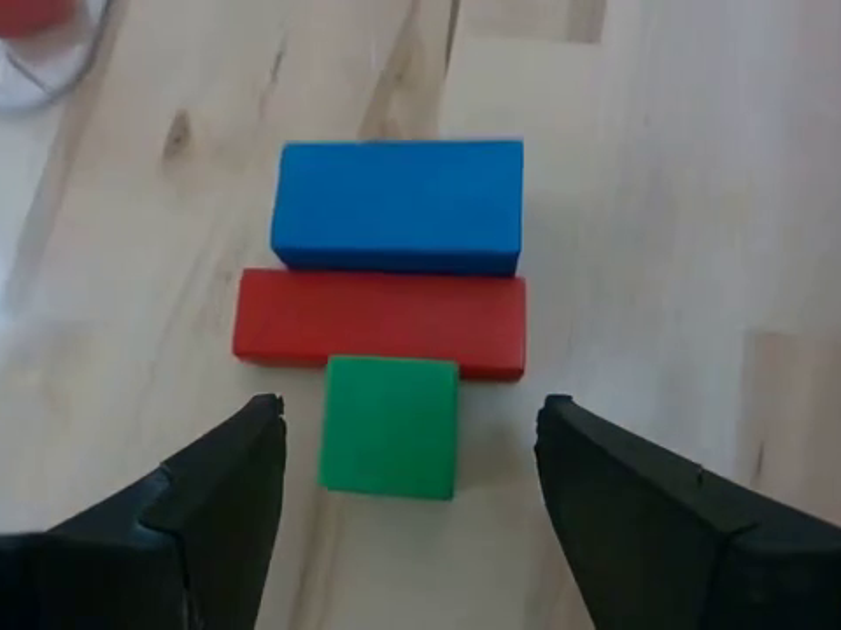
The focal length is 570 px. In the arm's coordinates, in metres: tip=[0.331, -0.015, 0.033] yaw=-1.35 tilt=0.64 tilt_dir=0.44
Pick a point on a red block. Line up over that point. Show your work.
Red block: pixel (379, 322)
Spot straight below the gripper: (418, 425)
Error right in the image ~ -0.009 m
Error up in the image ~ 0.027 m
Image right, in the arm's axes = (cos(yaw), sin(yaw)) = (cos(-1.35), sin(-1.35)) = (0.219, -0.976)
Image up, in the arm's axes = (-sin(yaw), cos(yaw)) = (0.976, 0.219)
Move = error right * image right + error up * image up = -0.009 * (0.219, -0.976) + 0.027 * (0.976, 0.219) = (0.024, 0.015) m
Target = tip + move = (0.331, -0.015) + (0.024, 0.015) = (0.355, 0.000) m
Distance to move = sqrt(0.024**2 + 0.015**2) = 0.028 m
Lined up already (within 0.02 m)? 0.028 >= 0.02, so no
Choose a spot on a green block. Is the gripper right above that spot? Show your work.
Green block: pixel (389, 426)
Spot straight below the gripper: (418, 425)
Error right in the image ~ -0.006 m
Error up in the image ~ 0.000 m
Image right, in the arm's axes = (cos(yaw), sin(yaw)) = (cos(-1.35), sin(-1.35)) = (0.219, -0.976)
Image up, in the arm's axes = (-sin(yaw), cos(yaw)) = (0.976, 0.219)
Move = error right * image right + error up * image up = -0.006 * (0.219, -0.976) + 0.000 * (0.976, 0.219) = (-0.001, 0.006) m
Target = tip + move = (0.331, -0.015) + (-0.001, 0.006) = (0.330, -0.009) m
Distance to move = sqrt((-0.001)**2 + 0.006**2) = 0.006 m
Lined up (within 0.02 m)? 0.006 < 0.02, so yes
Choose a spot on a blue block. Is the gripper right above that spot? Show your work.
Blue block: pixel (398, 207)
Spot straight below the gripper: (418, 425)
Error right in the image ~ -0.003 m
Error up in the image ~ 0.051 m
Image right, in the arm's axes = (cos(yaw), sin(yaw)) = (cos(-1.35), sin(-1.35)) = (0.219, -0.976)
Image up, in the arm's axes = (-sin(yaw), cos(yaw)) = (0.976, 0.219)
Move = error right * image right + error up * image up = -0.003 * (0.219, -0.976) + 0.051 * (0.976, 0.219) = (0.049, 0.014) m
Target = tip + move = (0.331, -0.015) + (0.049, 0.014) = (0.380, -0.001) m
Distance to move = sqrt(0.049**2 + 0.014**2) = 0.051 m
Lined up (within 0.02 m)? 0.051 >= 0.02, so no
